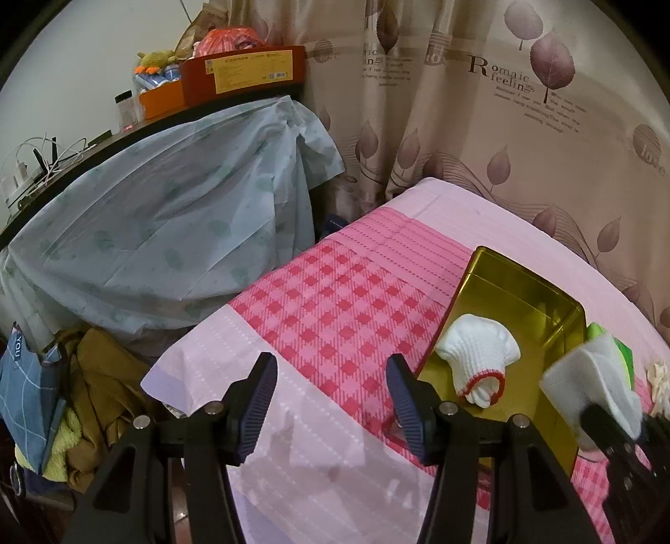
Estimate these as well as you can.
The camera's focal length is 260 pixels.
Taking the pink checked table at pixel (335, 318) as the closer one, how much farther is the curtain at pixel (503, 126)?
8.3 centimetres
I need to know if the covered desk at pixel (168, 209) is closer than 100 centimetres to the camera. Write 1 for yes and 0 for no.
1
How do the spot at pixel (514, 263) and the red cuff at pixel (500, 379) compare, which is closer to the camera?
The red cuff at pixel (500, 379)
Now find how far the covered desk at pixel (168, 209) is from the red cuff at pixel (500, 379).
68.8 centimetres
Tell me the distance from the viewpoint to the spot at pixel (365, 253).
33.0 centimetres
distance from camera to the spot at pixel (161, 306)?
57.7 centimetres
